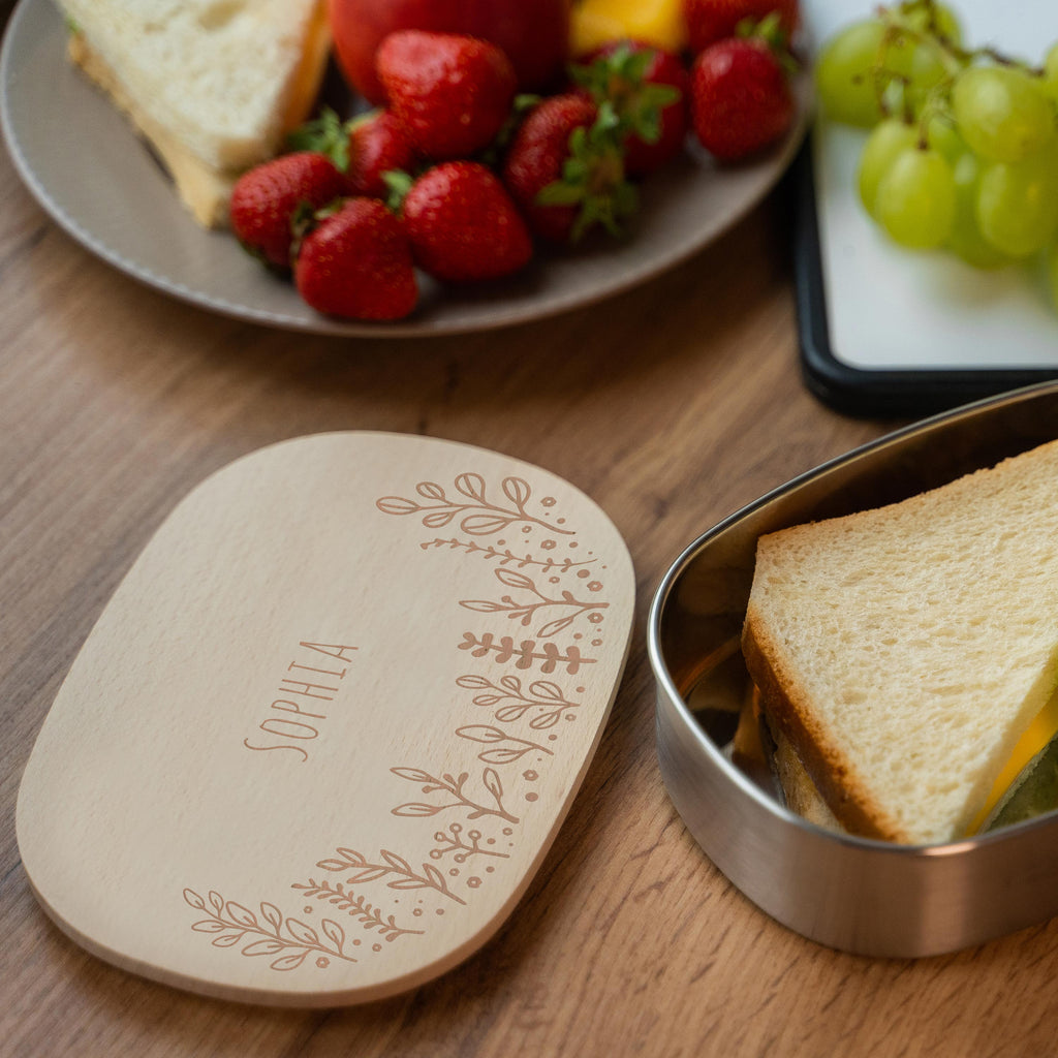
> how far away is the strawberry at [568, 169] from the surface at [423, 308]
I need it in centimetres.
5.4
> How far is the strawberry at [568, 169] from me, looking through this camera? I need it in centimetres.
45.3
> Guess how far the wooden lunch box lid at [331, 720] is from the lens. I need it in centimetres.
38.2
> between the surface at [143, 784] and the surface at [423, 308] which is further from camera
surface at [423, 308]
